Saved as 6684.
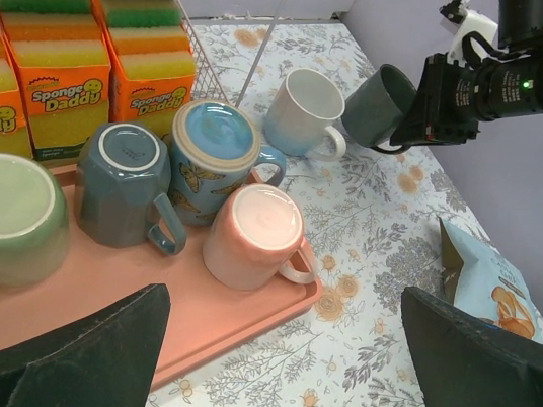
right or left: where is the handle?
left
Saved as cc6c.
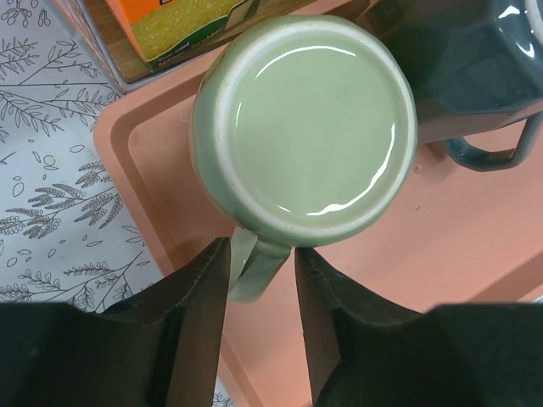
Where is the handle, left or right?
right
